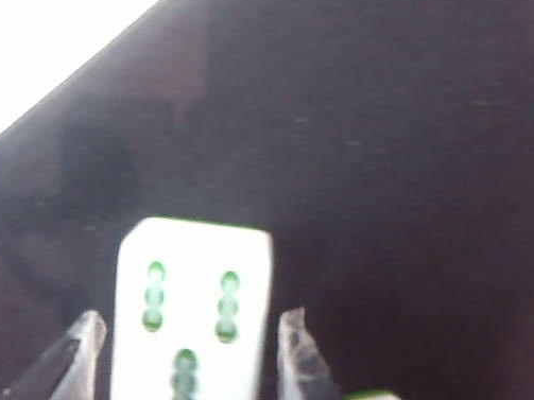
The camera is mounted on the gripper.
In this image, the depth of the green-dotted mahjong tile seen at (193,298) is roughly 10.7 cm.
